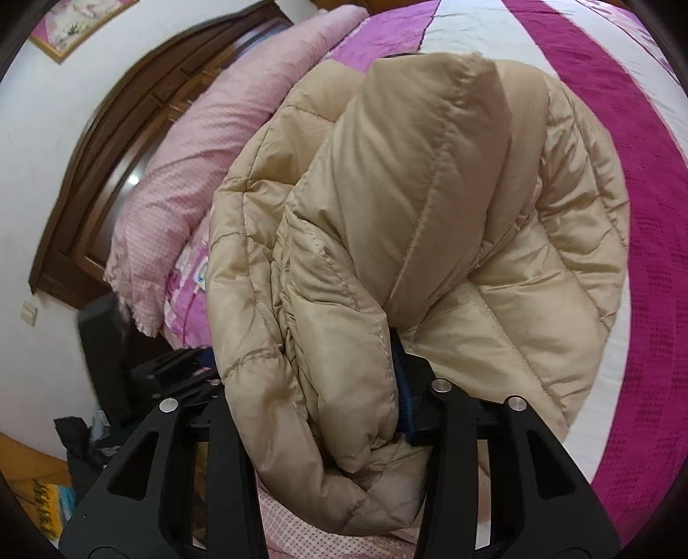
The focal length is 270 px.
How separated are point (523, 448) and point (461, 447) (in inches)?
0.73

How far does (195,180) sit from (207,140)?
11.8cm

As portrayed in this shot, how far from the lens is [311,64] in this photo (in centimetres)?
75.4

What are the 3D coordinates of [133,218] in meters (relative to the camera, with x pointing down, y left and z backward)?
(-0.147, 0.532, -0.509)

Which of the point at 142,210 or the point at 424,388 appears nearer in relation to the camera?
the point at 424,388

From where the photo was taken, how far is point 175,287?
0.525 metres

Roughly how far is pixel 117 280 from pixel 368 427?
788 millimetres

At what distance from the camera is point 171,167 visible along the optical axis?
53.7 centimetres

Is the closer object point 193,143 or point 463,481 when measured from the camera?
point 463,481

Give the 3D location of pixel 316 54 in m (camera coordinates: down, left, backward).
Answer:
(-0.857, 0.094, -0.747)

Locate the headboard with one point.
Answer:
(86,181)

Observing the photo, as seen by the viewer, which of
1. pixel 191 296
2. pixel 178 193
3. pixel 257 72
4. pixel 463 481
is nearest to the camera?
pixel 463 481

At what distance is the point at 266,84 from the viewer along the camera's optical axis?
0.638 m

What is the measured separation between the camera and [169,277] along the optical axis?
56.3cm

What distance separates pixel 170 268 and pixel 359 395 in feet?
2.154

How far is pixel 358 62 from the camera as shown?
1.826 ft

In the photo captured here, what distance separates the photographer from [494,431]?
0.203 ft

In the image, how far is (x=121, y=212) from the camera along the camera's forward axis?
1.926 feet
